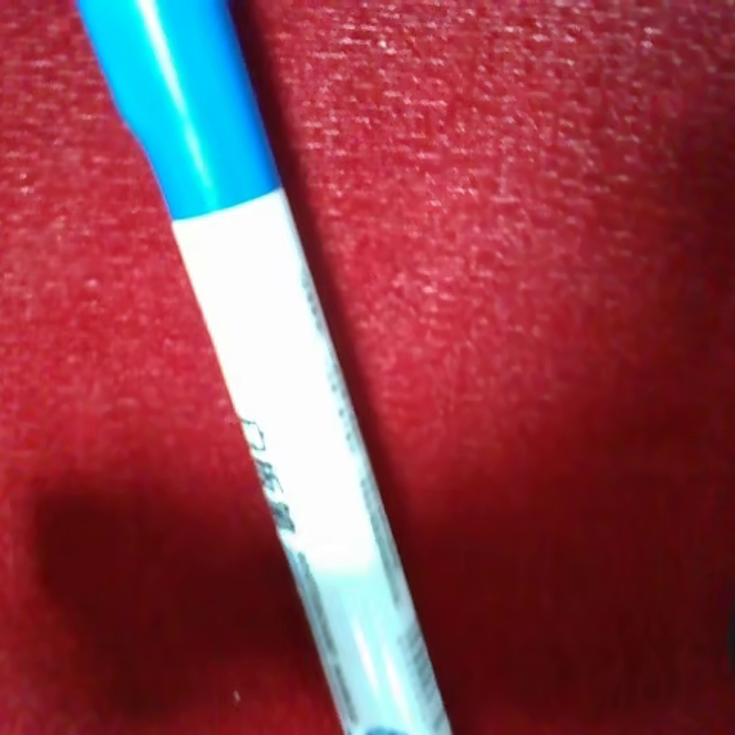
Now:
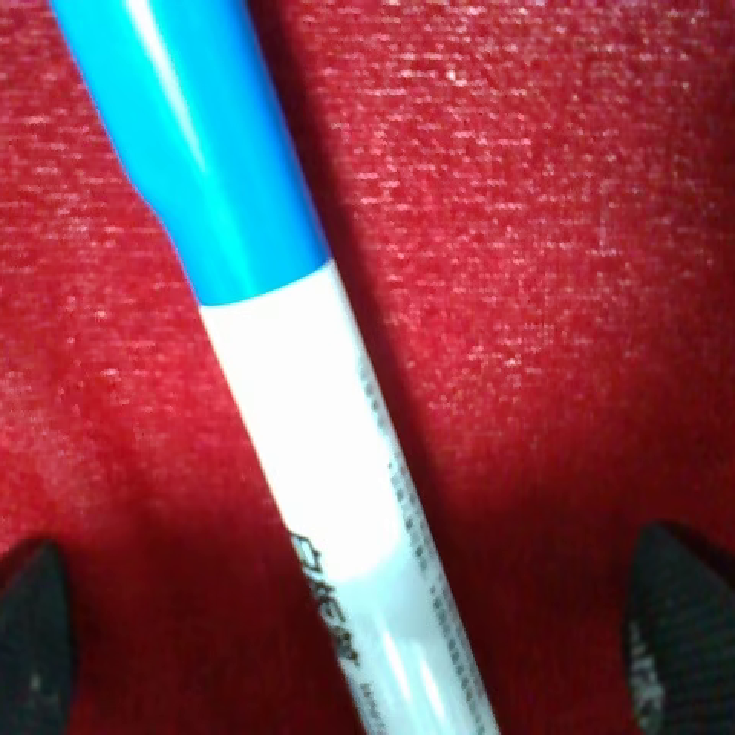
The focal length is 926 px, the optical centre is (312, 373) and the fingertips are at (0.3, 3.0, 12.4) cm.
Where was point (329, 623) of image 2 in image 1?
[271, 499]
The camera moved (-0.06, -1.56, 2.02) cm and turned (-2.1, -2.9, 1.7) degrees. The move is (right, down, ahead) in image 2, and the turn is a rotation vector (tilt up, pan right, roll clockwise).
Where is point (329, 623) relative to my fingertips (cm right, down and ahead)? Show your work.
Same point in image 1: (271, 499)
Lens distortion: small
With the camera's turn undone = (271, 499) rotated by (2.1, 2.9, -1.7) degrees = (321, 465)
Disparity in y = 465 - 623 = -158 px
Pixels from centre = 465 - 373 = 92 px
Depth = (focal length · move down - pixels from centre · move ahead) / disparity = (926 · (-1.56) - 92 · 2.02) / (-158) = (-1444.56 - 185.84) / (-158) = -1630.4 / (-158) = 10.3 cm
Right of the camera = (x - centre x) · depth / focal length = (329 - 312) · 10.3 / 926 = 0.2 cm
Down from the camera = (y - centre y) · depth / focal length = (623 - 373) · 10.3 / 926 = 2.8 cm
From the fingertips = (right, down, depth) - fingertips = (0.2, 2.8, 10.3) - (0.3, 3.0, 12.4) = (-0.1, -0.2, -2.1) cm
Between the fingers? maybe
